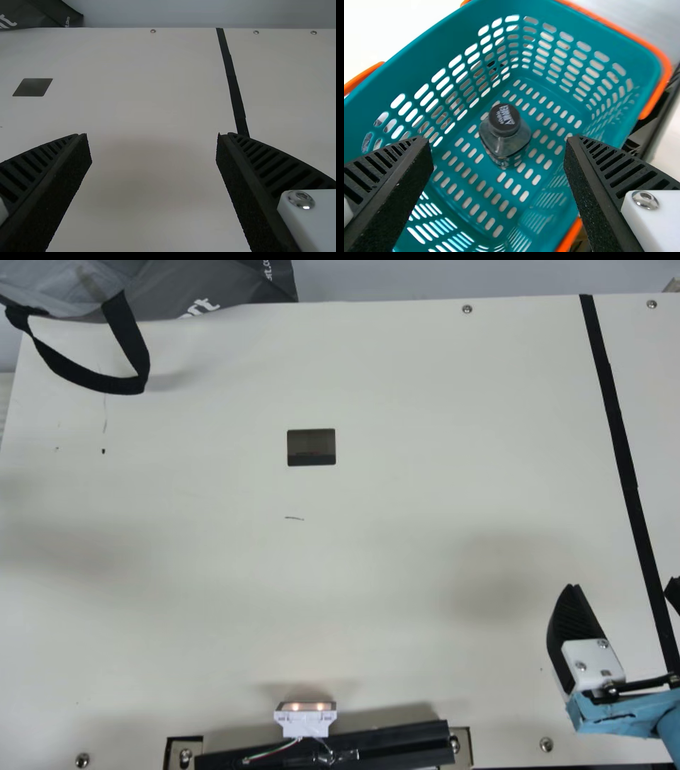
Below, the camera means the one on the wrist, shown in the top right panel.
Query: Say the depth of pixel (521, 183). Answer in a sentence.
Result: The range from the camera to pixel (521, 183) is 37.8 centimeters.
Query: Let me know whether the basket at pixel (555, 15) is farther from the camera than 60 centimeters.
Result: No.
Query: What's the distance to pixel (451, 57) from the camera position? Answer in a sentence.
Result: Looking through the camera, pixel (451, 57) is about 30.2 centimeters away.
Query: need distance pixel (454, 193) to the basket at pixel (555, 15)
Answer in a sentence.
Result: The vector from pixel (454, 193) to the basket at pixel (555, 15) has a length of 35.1 centimeters.
